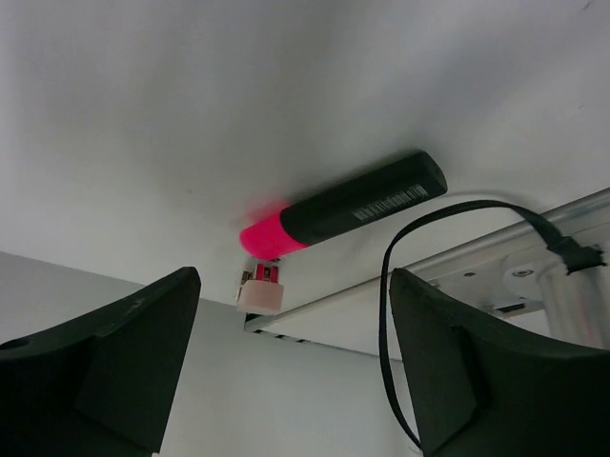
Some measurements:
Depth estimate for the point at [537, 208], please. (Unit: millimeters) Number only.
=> 174
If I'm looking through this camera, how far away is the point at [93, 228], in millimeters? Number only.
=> 231
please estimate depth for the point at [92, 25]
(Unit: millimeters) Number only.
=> 108
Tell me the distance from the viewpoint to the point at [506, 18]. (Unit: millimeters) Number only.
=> 97
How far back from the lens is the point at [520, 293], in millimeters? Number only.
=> 231
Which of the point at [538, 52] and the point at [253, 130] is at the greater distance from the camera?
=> point at [253, 130]
